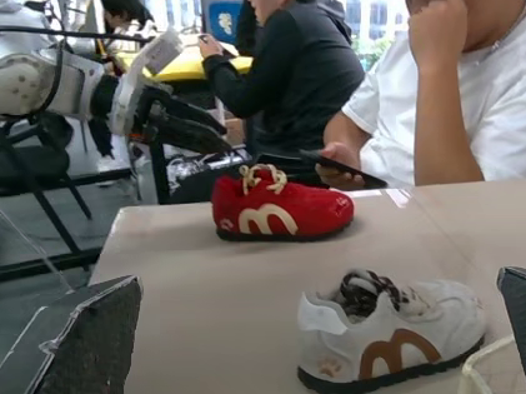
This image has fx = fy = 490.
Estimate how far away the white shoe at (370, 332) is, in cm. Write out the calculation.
Real size ≈ 12.8 cm
Edge pixels: (301, 332), (486, 332)
Size in pixels = 486 - 301 = 185 px
Depth = focal length × real size / size in pixels = 490 × 12.8 / 185 = 33.9 cm
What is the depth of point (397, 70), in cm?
94.6
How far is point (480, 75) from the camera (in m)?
0.783
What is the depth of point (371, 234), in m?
0.534
